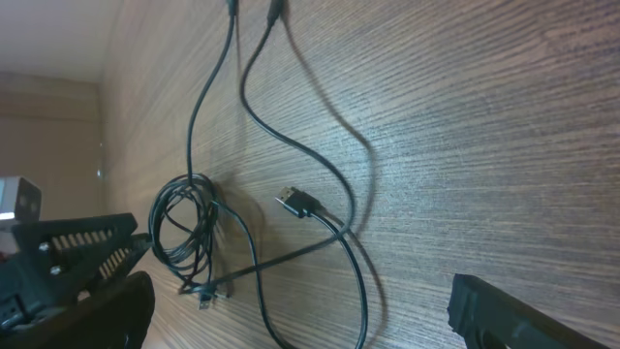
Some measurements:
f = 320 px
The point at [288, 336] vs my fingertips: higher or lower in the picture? lower
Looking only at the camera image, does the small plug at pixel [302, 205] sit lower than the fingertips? no
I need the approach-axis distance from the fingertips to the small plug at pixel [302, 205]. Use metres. approximately 0.116m
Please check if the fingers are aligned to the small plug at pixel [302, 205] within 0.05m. yes
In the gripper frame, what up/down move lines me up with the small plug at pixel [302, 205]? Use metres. down 0.038m
